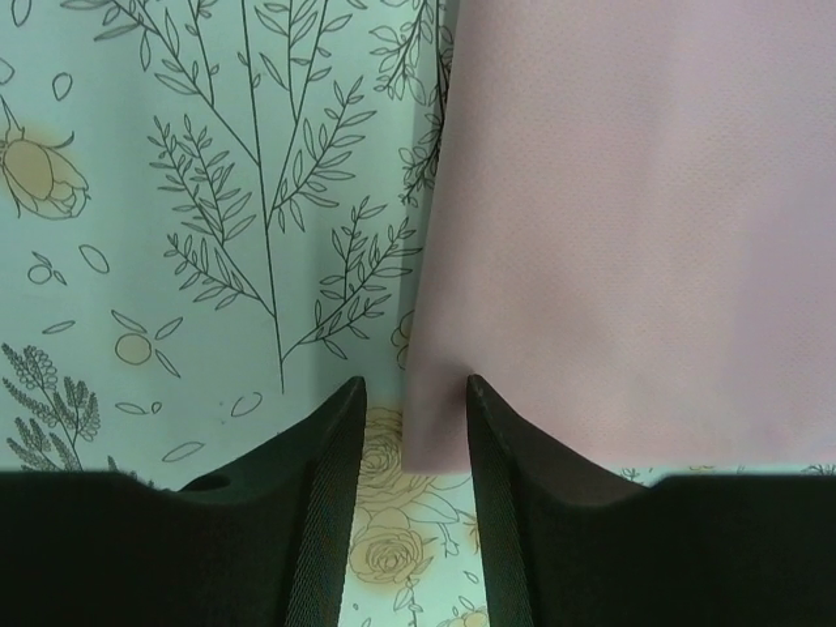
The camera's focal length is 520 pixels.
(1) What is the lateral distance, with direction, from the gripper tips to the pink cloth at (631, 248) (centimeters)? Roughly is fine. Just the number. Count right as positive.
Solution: 6
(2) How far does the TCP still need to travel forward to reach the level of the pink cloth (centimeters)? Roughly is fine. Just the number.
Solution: 3
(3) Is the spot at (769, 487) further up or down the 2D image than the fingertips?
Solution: down
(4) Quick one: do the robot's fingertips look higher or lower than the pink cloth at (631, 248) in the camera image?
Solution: lower
